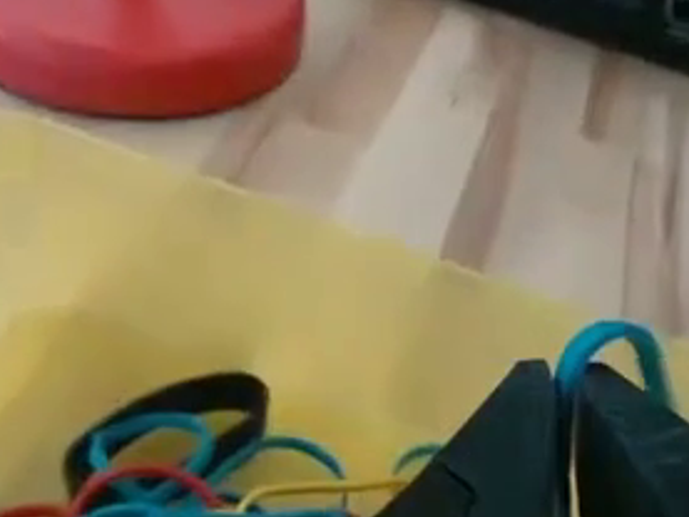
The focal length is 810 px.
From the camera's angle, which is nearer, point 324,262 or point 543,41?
point 324,262

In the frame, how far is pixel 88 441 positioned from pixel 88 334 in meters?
0.054

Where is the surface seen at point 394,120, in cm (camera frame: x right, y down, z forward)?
(2.3, -6.2, 36.6)

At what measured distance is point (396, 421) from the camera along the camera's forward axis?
9.95 inches

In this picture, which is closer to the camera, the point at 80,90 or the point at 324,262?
the point at 324,262

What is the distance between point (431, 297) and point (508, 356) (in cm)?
2.9

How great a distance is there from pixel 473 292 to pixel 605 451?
137 millimetres

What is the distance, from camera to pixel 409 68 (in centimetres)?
39.7

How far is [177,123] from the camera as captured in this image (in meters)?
0.345

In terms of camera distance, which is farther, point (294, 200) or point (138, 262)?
point (294, 200)

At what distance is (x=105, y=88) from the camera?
1.092 feet

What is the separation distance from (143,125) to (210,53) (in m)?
0.039

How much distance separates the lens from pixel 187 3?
1.166ft

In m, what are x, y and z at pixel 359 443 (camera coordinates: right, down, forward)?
(0.005, 0.056, 0.246)

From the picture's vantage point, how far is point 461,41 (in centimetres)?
42.3

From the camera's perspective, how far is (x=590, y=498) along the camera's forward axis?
3.37 inches

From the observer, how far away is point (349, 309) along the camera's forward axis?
0.237 m

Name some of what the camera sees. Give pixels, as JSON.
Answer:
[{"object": "blue rubber band", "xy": [615, 354]}]
